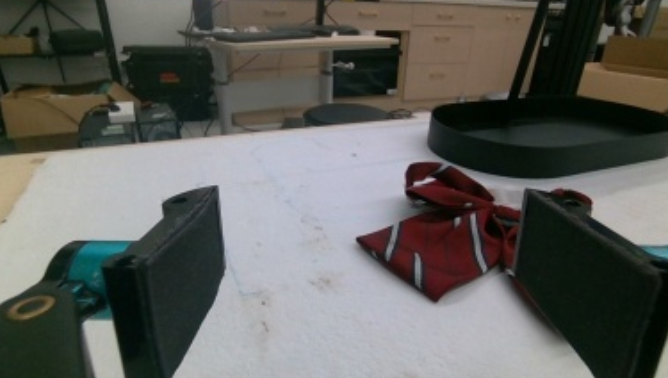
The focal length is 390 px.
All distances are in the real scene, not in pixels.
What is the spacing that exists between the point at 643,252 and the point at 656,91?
6.953ft

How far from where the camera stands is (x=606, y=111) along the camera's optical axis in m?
0.505

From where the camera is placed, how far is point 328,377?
0.156 meters

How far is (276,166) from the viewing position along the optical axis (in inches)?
13.87

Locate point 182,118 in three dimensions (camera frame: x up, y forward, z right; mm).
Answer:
(485, 2655, -1044)

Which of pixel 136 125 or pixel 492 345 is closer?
pixel 492 345

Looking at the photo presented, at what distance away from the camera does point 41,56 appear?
234.9 cm

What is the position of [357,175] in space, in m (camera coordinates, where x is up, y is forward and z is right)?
(0.012, 0.341, 0.020)

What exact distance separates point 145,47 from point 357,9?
4.587 feet

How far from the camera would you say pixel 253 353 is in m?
0.165

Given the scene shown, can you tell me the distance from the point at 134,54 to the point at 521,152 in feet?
8.574

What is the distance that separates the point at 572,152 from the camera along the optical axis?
340 mm

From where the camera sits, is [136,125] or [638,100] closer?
[136,125]

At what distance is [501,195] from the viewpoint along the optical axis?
313 mm

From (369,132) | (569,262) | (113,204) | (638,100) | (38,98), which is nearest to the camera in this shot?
(569,262)

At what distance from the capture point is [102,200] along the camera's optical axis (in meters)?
0.284

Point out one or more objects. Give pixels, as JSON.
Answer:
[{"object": "bow tie", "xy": [439, 232]}]
